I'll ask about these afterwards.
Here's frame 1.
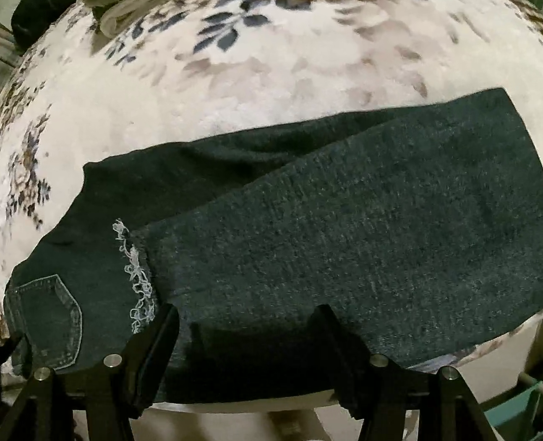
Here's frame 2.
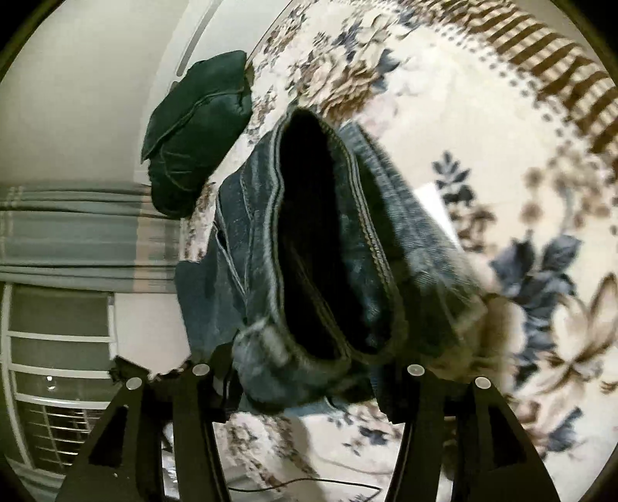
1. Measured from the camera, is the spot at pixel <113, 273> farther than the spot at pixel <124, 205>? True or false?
false
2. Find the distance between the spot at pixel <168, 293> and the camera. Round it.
approximately 144 cm
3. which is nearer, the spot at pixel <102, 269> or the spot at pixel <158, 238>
the spot at pixel <102, 269>
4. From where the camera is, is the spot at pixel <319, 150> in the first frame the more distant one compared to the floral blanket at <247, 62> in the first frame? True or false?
false
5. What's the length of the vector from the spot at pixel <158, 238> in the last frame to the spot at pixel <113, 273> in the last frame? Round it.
approximately 45 cm
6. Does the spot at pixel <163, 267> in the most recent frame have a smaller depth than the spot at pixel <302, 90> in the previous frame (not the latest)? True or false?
false
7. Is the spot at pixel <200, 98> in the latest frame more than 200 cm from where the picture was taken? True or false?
false
